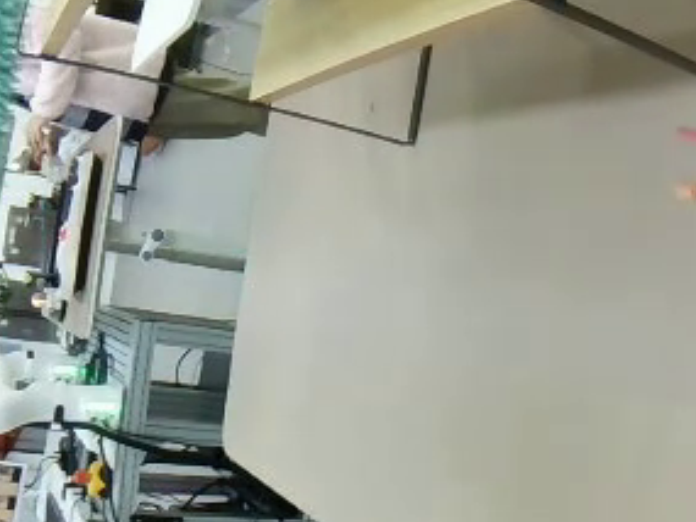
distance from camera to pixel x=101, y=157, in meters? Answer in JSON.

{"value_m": 2.201}

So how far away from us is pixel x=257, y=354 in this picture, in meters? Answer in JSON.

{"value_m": 1.086}

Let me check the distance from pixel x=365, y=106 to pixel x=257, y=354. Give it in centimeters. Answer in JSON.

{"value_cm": 35.4}

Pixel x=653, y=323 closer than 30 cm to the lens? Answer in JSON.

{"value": false}

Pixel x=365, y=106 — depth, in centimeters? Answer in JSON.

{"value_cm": 90.8}

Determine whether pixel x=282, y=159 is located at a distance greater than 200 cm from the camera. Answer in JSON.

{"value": false}

